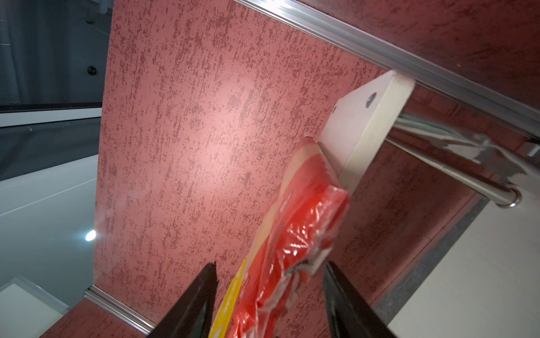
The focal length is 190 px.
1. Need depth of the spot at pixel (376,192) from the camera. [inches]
18.0 in
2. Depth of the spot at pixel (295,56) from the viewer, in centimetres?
41.8 cm
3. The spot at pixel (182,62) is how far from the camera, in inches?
18.7 in
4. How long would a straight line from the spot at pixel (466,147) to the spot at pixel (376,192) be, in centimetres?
35.0 cm
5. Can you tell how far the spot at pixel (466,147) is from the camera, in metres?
0.137 m
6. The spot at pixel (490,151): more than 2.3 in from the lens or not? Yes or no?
yes
